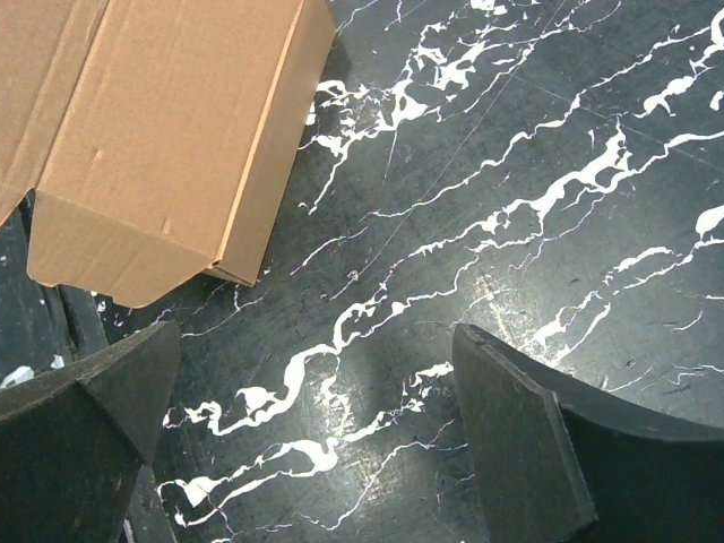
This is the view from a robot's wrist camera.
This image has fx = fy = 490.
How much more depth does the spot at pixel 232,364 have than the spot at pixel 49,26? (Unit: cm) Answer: 11.3 centimetres
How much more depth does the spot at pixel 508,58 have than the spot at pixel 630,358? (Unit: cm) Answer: 4.9 centimetres
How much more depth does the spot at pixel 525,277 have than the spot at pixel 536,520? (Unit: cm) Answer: 17.6 centimetres
